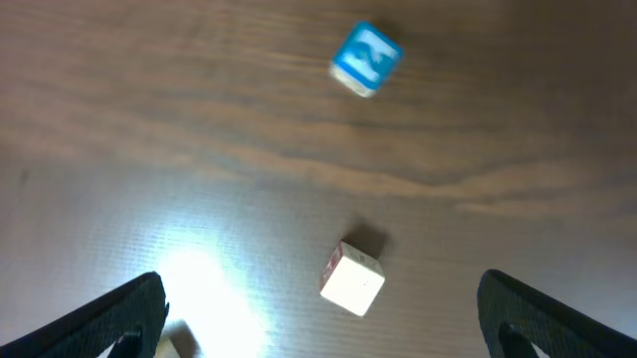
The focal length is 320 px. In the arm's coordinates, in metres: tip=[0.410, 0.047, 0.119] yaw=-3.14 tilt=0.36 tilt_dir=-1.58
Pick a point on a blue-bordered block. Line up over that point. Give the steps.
Blue-bordered block: pixel (368, 58)
Where the gripper would land: (315, 214)
Gap right in the image: about 0.029 m
Gap up in the image: about 0.096 m
Image right, in the arm's axes = (cos(yaw), sin(yaw)) = (cos(-3.14), sin(-3.14)) = (-1.000, -0.002)
Image up, in the arm's axes = (-sin(yaw), cos(yaw)) = (0.002, -1.000)
Move = gap right * image right + gap up * image up = 0.029 * (-1.000, -0.002) + 0.096 * (0.002, -1.000) = (-0.029, -0.096) m
Target = tip + move = (0.410, 0.047) + (-0.029, -0.096) = (0.381, -0.049) m
Length of the move = sqrt((-0.029)^2 + (-0.096)^2) = 0.100 m
Lined up already (within 0.02 m)? 0.100 >= 0.02, so no
